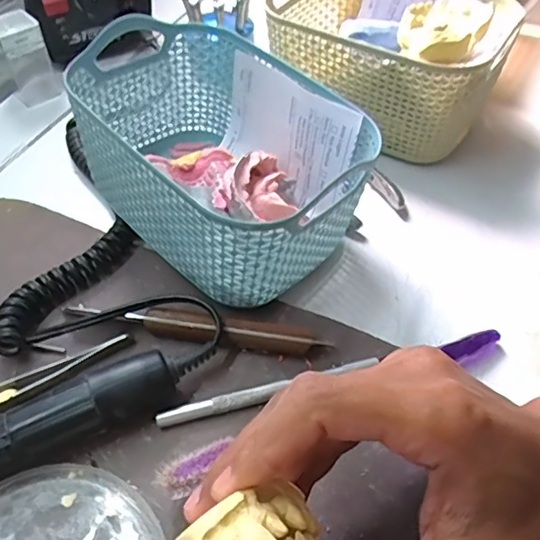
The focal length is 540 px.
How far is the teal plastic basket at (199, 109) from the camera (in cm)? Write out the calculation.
Opposite edges: (80, 53), (337, 245)
True size ~ 19.2 cm
Size in pixels = sqrt((337 - 80)**2 + (245 - 53)**2) = 321 px
Depth = focal length * true size / size in pixels = 540 * 19.2 / 321 = 32.3 cm
